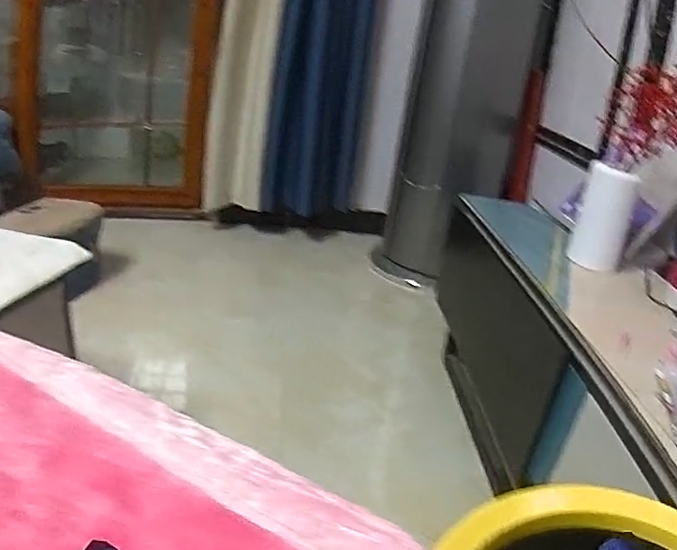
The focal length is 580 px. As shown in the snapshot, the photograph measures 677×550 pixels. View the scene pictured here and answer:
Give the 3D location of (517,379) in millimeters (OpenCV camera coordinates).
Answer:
(305, 172, 939)

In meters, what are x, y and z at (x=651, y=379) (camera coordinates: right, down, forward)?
(0.411, 0.121, 0.670)

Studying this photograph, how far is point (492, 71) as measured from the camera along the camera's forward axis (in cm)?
171.8

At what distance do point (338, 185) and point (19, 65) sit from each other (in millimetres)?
1461

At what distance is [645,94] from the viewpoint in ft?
3.15

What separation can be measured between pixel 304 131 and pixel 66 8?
1227 millimetres

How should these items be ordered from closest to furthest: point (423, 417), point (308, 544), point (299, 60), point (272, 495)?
point (308, 544) → point (272, 495) → point (423, 417) → point (299, 60)

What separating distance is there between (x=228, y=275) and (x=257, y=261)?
0.14 meters

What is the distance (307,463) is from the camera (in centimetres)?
109.0

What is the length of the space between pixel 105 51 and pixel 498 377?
2084 millimetres

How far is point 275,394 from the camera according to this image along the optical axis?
4.226 ft

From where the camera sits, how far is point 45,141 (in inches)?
91.42

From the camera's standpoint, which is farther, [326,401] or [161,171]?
[161,171]

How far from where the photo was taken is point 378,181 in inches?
87.96

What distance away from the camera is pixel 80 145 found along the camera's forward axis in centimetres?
234.8

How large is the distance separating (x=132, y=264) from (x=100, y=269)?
109mm

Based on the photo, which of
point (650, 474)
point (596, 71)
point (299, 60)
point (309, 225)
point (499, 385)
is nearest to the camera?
point (650, 474)

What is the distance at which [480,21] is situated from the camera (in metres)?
1.62

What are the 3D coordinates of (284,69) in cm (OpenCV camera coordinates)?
(-18.5, -71.2, 189.8)

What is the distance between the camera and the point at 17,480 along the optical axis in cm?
23.3

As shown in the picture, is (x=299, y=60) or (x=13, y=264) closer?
(x=13, y=264)

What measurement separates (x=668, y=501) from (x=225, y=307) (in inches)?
52.24

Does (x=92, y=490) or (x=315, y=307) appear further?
(x=315, y=307)
